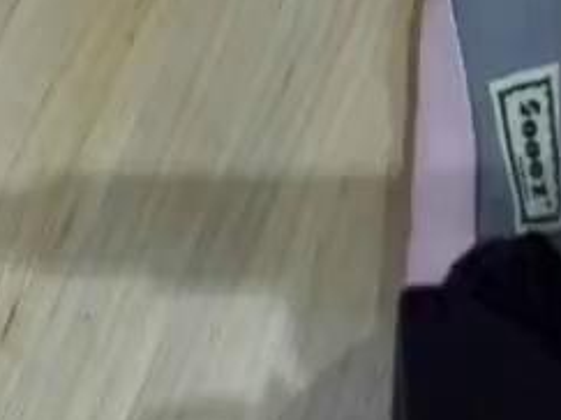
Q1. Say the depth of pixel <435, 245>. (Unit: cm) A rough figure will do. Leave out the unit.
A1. 24

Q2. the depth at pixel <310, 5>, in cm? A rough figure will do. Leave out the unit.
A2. 26

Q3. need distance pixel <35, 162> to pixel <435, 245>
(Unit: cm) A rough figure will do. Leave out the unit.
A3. 12

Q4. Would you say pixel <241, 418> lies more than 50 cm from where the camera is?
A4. No.

